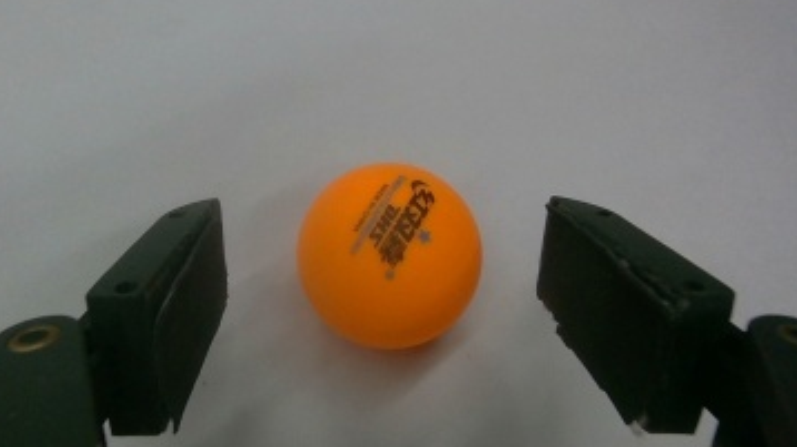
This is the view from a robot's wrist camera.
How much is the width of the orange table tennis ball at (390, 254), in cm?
3.7
